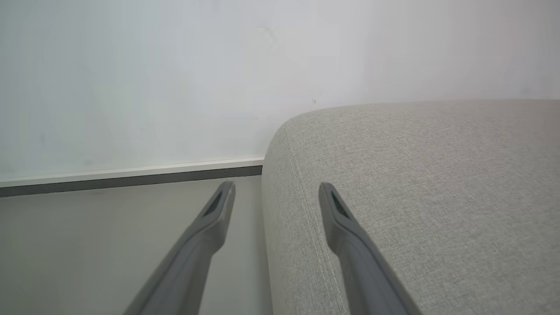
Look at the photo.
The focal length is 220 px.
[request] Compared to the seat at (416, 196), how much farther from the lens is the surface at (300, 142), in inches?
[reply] ~4.2 inches
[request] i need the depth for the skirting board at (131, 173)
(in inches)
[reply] ~25.4 inches
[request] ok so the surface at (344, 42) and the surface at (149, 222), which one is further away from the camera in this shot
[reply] the surface at (149, 222)
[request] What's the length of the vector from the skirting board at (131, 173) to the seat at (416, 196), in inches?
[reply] ~29.0 inches
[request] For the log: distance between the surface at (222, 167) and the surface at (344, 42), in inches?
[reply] ~18.9 inches
